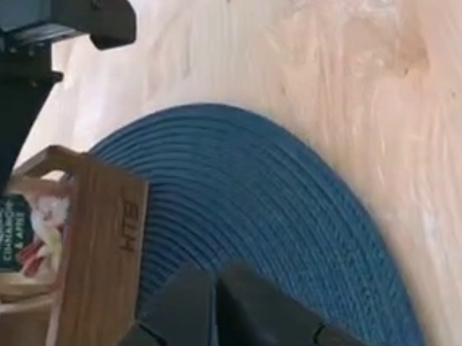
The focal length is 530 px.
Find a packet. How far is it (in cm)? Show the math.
Location: (10, 241)
Edge pixels: (1, 298), (16, 178)
Apparent size = √((16 − 1)² + (298 − 178)²) = 121 px
Actual size ≈ 7.0 cm
Depth = focal length × actual size ÷ apparent size = 530 × 7.0 ÷ 121 = 30.7 cm
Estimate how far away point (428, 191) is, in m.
0.18
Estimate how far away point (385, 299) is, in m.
0.18
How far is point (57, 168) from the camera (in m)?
0.30
